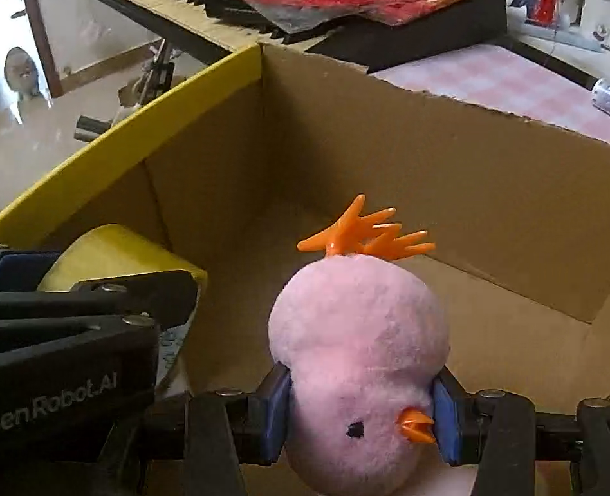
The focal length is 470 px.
Need to know if the spot at x=123, y=388 is further from the camera than the spot at x=63, y=95. Nope
Distance of the spot at x=286, y=392 from camera < 8.8 in? Yep
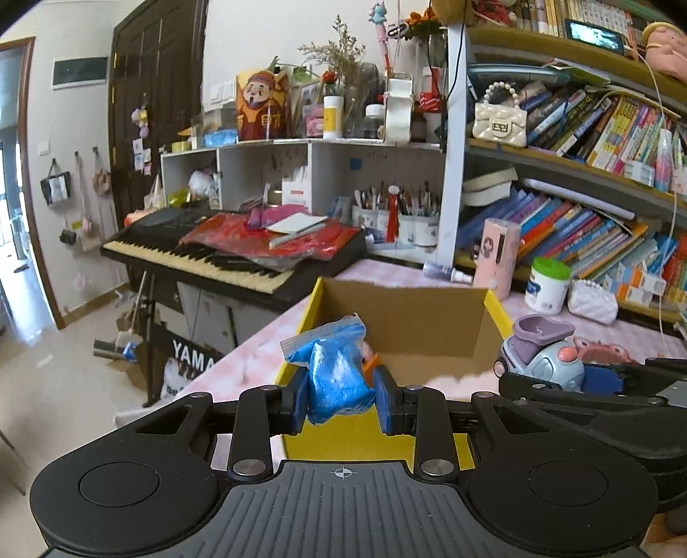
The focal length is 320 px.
Need to know if the spot at x=280, y=445 is further from the camera than the spot at x=489, y=266. Nope
Distance of the spot at x=308, y=79 from camera < 90 in? Yep
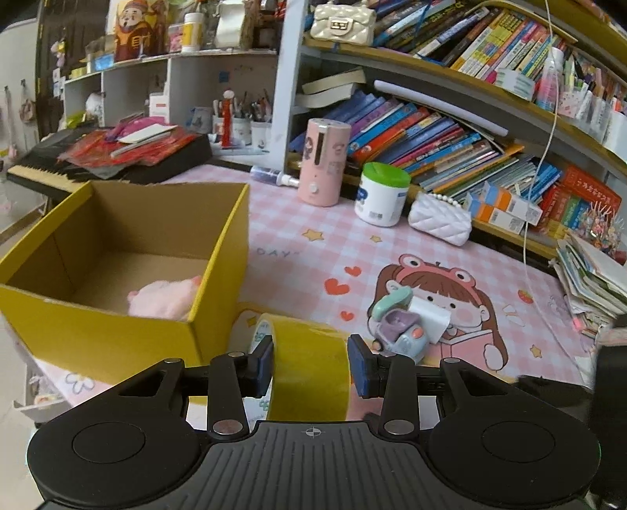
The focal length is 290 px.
Need to know if the spot at x=280, y=297 is further from the camera than the spot at x=549, y=388. Yep
Distance of the spot at x=91, y=226 from camera < 20 in? Yep
